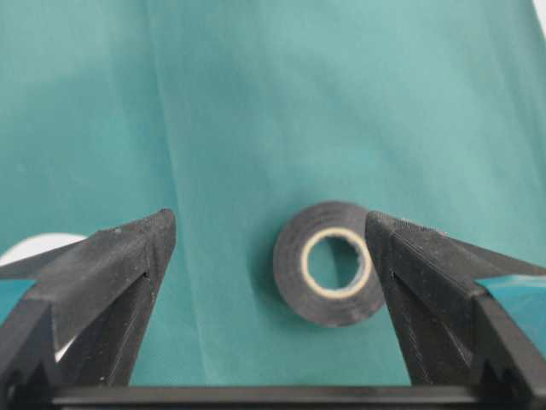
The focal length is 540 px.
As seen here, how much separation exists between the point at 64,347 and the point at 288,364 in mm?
223

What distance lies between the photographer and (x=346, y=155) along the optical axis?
313 mm

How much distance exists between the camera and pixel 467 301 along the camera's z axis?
0.333 ft

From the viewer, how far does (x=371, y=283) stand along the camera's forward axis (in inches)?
11.35

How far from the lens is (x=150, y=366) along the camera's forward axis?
0.974 feet

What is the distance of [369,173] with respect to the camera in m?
0.312

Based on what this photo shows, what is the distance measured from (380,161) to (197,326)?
5.51 inches

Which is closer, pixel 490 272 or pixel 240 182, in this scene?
pixel 490 272

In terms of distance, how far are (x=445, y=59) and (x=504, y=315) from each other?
0.261 meters

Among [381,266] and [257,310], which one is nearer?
[381,266]

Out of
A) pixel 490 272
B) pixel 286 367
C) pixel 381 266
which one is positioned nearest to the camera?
pixel 490 272

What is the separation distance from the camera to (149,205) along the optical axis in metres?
0.306

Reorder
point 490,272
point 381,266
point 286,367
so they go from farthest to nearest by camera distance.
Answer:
1. point 286,367
2. point 381,266
3. point 490,272

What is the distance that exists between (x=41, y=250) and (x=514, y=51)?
294mm

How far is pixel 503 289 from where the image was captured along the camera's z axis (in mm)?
98

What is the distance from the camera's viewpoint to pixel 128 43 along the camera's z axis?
1.036 ft

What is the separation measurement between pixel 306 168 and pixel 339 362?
0.361 ft

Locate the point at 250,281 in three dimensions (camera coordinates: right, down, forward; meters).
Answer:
(-0.008, 0.045, 0.303)

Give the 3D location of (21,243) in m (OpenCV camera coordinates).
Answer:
(-0.131, 0.023, 0.292)

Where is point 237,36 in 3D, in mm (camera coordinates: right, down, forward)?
(-16, -97, 318)

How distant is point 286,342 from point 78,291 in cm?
21.9

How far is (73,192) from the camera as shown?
12.03 inches

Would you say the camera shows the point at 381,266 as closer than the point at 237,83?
Yes
